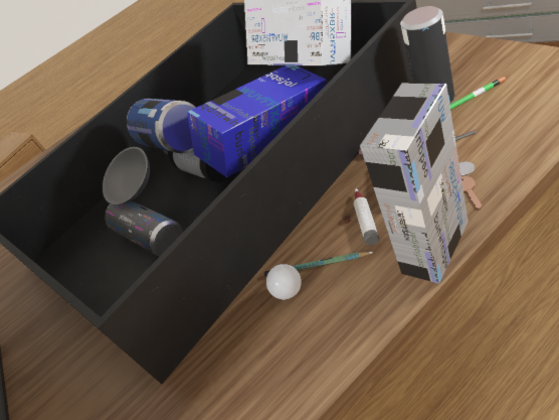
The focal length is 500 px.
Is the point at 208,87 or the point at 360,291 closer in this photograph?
the point at 360,291

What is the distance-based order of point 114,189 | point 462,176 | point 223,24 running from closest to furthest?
point 462,176 < point 114,189 < point 223,24

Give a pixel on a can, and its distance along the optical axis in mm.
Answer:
(427, 47), 643 mm

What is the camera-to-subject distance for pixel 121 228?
716 mm

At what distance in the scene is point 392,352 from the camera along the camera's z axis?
0.502 meters

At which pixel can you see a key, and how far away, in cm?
[469, 189], 58.4 cm

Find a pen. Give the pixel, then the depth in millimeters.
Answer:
(478, 93), 697 millimeters

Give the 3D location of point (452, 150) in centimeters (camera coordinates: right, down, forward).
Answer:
(16.7, -5.7, 47.8)

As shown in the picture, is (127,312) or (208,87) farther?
(208,87)

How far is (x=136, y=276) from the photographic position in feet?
2.276

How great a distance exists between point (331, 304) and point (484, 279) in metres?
1.042

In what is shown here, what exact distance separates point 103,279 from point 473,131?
549mm

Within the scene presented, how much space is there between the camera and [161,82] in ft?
2.942

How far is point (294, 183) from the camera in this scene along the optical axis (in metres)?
0.626

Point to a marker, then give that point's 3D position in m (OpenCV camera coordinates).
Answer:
(365, 220), at (0.102, 0.012, 0.591)

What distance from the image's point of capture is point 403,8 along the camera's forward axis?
0.702 m

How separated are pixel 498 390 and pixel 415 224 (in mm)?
957

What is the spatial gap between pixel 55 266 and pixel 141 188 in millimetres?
204

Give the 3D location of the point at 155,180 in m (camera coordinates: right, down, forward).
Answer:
(-0.211, -0.050, 0.850)

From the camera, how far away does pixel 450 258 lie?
1.735 feet

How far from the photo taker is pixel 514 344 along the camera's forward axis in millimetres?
1273
